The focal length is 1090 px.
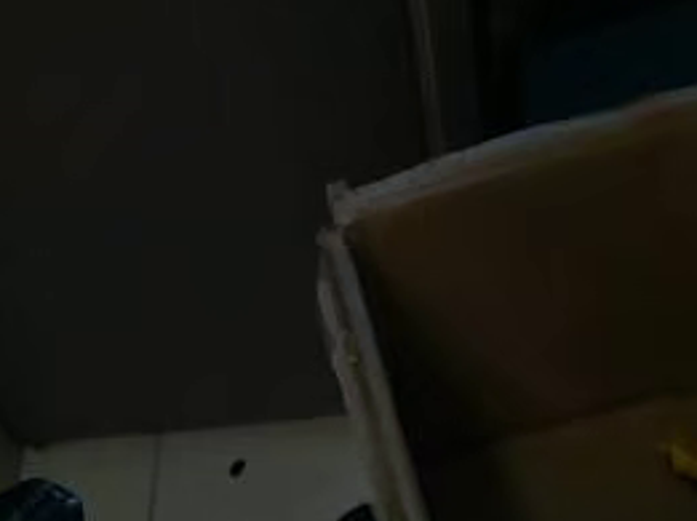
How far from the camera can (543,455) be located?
0.536 meters

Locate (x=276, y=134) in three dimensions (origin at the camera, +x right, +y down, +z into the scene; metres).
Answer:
(-0.056, -0.095, 0.854)

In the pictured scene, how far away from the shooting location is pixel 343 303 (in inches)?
15.61

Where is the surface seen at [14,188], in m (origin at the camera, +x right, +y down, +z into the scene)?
(-0.268, -0.057, 0.878)

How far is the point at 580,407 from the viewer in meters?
0.537

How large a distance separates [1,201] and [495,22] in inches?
20.30

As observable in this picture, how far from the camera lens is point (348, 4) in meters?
0.781

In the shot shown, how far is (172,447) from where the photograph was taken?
112.3 cm

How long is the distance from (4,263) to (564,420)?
57.0 centimetres

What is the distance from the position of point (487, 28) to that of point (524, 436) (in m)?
0.197

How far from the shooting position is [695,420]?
53.5cm

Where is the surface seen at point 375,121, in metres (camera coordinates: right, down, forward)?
(0.020, -0.104, 0.851)

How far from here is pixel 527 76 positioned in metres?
0.524

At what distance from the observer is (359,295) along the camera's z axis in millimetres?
392

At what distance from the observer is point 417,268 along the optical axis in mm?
447
